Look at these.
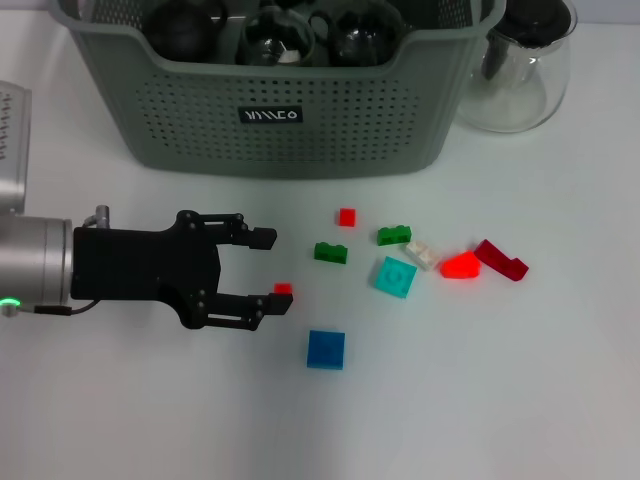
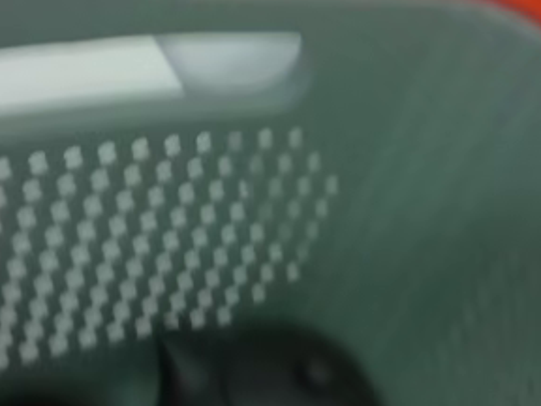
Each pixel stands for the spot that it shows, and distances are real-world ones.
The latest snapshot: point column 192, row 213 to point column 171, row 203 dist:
1.0 centimetres
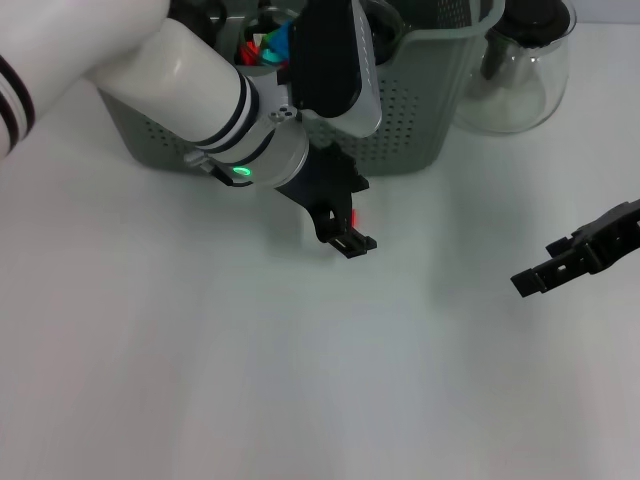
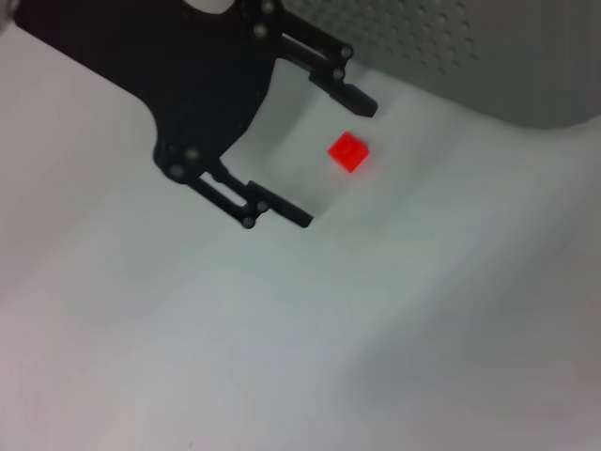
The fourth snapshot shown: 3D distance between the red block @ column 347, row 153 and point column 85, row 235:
18.8 centimetres
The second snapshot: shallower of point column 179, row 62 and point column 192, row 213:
point column 192, row 213
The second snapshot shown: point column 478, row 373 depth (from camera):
37.8 centimetres
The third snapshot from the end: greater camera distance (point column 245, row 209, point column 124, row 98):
point column 245, row 209
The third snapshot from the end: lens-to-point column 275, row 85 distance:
32.6 centimetres
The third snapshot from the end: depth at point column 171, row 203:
33.7 centimetres
